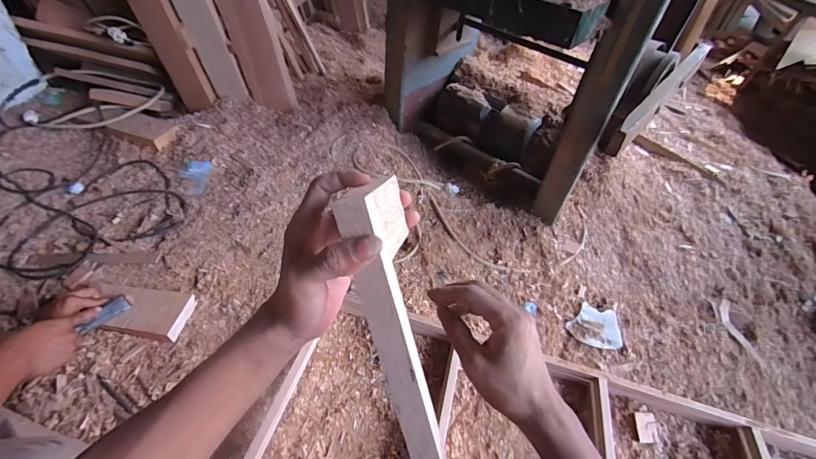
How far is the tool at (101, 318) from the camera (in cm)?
72.8
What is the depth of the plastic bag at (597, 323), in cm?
87.3
